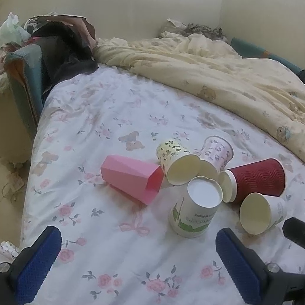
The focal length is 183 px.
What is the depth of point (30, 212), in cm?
25.9
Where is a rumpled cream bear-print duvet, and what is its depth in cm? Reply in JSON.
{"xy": [240, 84], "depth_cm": 56.0}
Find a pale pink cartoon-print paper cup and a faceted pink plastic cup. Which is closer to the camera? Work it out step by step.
Pale pink cartoon-print paper cup: at (217, 152), depth ~ 32.1 cm
Faceted pink plastic cup: at (131, 177), depth ~ 27.7 cm
Depths: 27.7 < 32.1
Answer: faceted pink plastic cup
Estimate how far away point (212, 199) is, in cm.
22.5
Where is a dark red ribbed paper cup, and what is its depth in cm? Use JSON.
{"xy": [255, 177], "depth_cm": 27.5}
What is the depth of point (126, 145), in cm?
40.1
